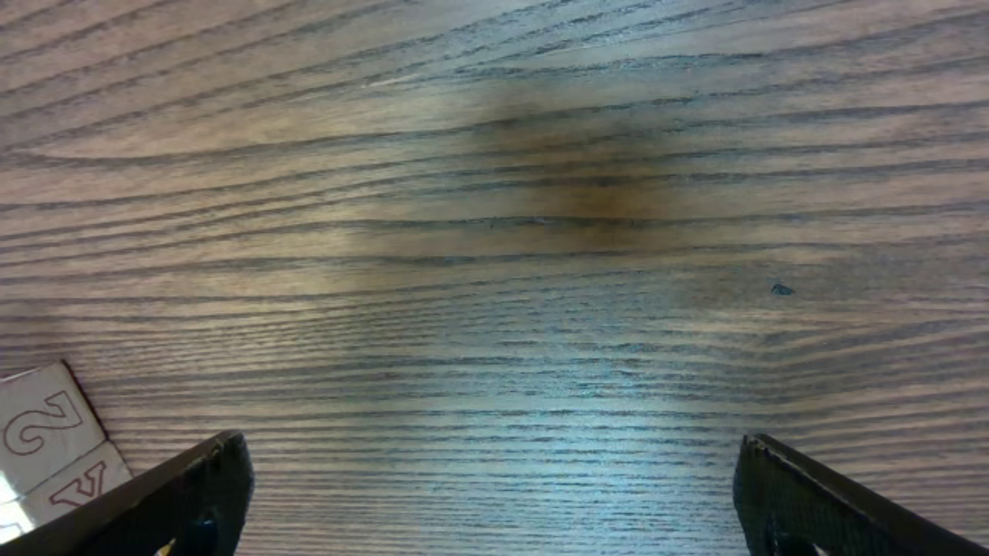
Along the approach direction, how far is the white block past the fingertips, in metres? Answer in JSON. -> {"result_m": 0.044}
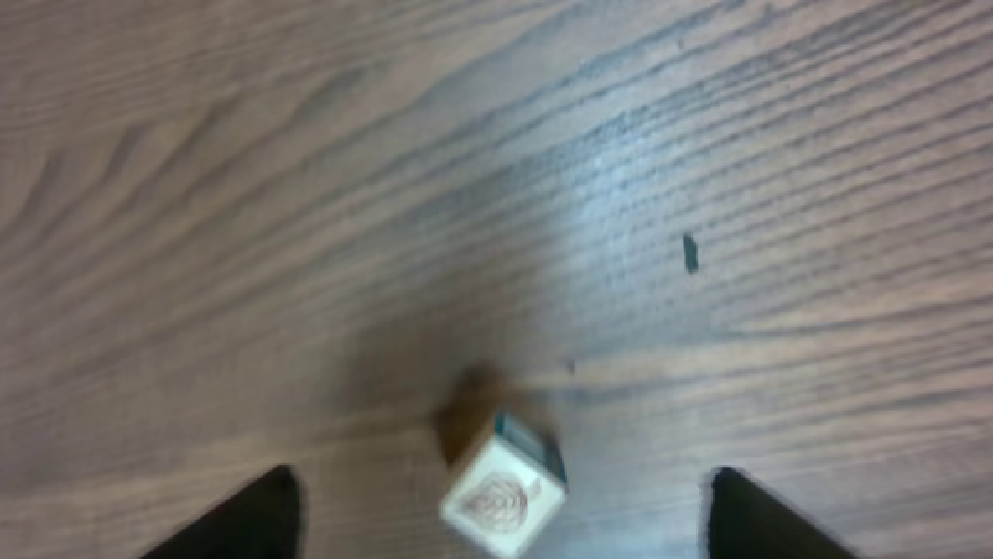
Along the approach direction, how far is the lone block at (504, 492) past the fingertips, in metres? Answer in JSON. -> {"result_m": 0.054}
